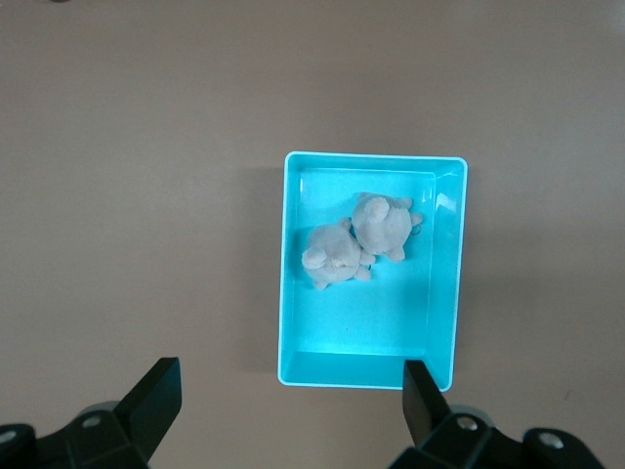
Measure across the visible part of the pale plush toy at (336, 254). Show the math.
Actual size ≈ 8.5 cm
Edge pixels: (327, 224), (344, 279)
Apparent size = √((344 − 327)² + (279 − 224)²) = 58 px
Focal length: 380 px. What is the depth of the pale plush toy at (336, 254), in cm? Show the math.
Distance = focal length × actual size / apparent size = 380 × 8.5 / 58 = 55.7 cm
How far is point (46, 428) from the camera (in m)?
0.641
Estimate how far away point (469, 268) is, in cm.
61.3
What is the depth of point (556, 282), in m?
0.611
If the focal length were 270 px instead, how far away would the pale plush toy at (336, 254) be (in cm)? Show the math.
Distance = focal length × actual size / apparent size = 270 × 8.5 / 58 = 39.6 cm
